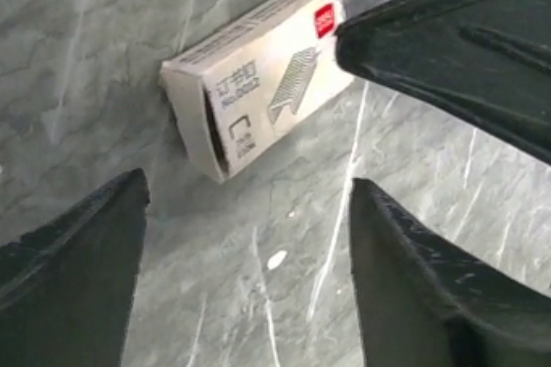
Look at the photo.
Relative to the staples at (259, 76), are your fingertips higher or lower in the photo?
lower
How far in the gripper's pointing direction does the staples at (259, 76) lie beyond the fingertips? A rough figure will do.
about 3 cm
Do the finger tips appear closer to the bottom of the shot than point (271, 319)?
no
